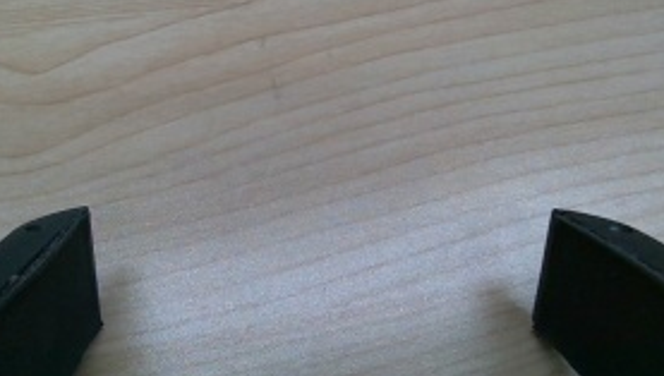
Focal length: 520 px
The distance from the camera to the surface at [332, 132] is 12.3 centimetres.
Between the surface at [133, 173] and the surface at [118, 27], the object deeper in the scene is the surface at [118, 27].
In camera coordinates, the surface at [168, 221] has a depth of 10.7 centimetres.
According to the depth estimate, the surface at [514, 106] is 13.2 centimetres from the camera.
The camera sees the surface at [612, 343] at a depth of 7.8 centimetres.
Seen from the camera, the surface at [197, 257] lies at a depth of 10.4 centimetres.
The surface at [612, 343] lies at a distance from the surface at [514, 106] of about 6.8 centimetres.
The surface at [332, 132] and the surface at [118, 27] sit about 6.4 centimetres from each other.
